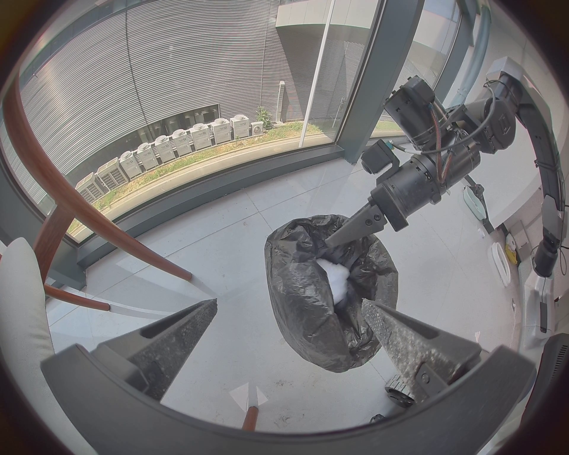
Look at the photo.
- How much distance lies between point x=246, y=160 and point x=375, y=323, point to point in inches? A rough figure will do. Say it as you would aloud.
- twenty-seven inches
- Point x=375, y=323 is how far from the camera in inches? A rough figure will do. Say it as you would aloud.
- three inches
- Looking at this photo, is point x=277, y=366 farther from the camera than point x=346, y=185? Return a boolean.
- false
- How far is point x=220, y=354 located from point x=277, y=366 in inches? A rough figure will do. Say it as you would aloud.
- six inches
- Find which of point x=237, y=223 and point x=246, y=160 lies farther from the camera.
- point x=246, y=160
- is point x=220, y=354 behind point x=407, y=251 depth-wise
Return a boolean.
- false
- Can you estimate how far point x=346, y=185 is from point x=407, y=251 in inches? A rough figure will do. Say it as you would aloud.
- seventeen inches
